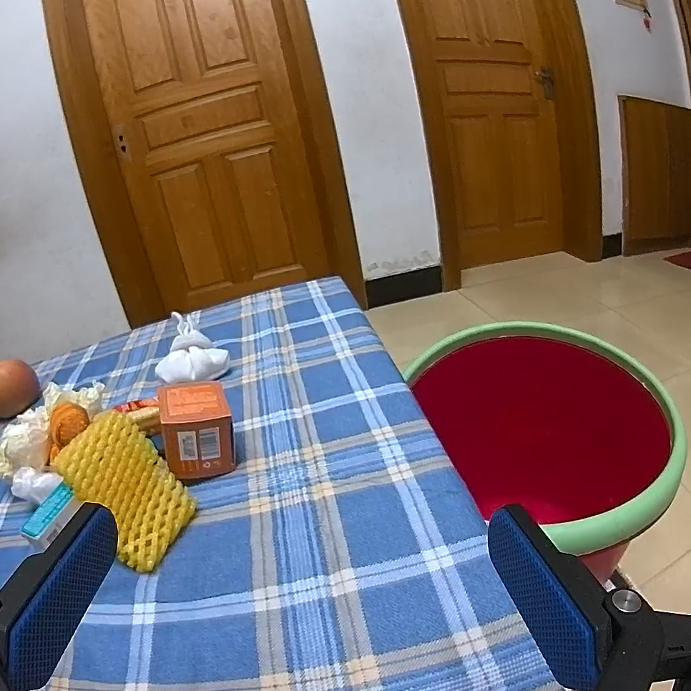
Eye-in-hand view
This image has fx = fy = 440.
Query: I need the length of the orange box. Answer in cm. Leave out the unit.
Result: 6.2
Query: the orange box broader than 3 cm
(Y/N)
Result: Y
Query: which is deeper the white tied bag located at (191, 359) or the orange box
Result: white tied bag
